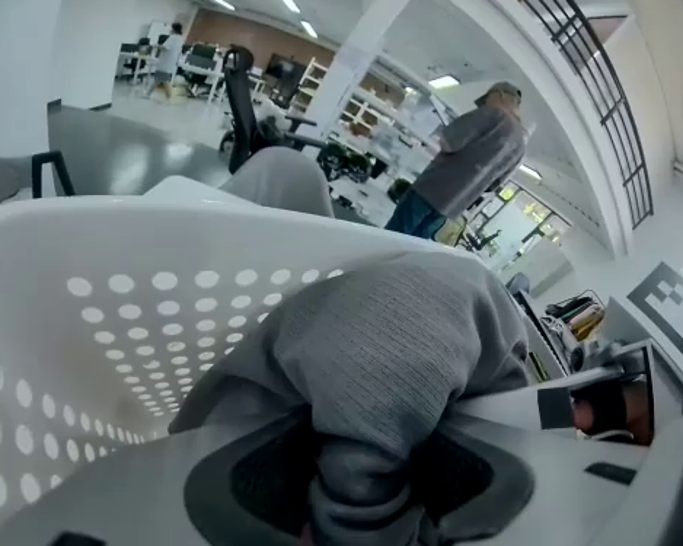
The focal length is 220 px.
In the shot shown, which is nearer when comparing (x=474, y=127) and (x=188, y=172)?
(x=474, y=127)

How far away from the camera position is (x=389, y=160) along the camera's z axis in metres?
2.21

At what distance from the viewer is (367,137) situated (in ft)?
7.54

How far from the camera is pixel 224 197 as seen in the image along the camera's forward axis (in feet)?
1.47

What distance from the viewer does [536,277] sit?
3480mm

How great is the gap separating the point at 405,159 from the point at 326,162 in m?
0.82

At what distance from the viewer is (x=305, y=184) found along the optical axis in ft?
2.50

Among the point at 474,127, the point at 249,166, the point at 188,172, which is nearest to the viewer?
the point at 249,166

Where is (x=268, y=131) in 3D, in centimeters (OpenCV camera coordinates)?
(-48.3, -92.9, 132.0)

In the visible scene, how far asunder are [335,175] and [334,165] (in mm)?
111

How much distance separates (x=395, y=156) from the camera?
2164 millimetres

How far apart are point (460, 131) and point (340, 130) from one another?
1.59m

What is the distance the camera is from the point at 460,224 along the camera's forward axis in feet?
6.67

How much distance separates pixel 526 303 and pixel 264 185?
2.04 metres

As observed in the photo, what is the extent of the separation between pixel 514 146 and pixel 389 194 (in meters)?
1.88

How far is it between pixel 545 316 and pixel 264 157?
7.263 ft

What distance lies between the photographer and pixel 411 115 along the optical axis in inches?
77.96

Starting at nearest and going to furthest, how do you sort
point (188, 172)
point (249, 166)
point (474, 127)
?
point (249, 166)
point (474, 127)
point (188, 172)

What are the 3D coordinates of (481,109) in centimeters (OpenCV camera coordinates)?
(66.1, -82.9, 84.8)

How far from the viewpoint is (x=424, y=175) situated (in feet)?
3.82

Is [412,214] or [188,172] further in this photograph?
[188,172]

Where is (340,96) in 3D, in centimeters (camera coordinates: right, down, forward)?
(-4.2, -163.0, 178.5)
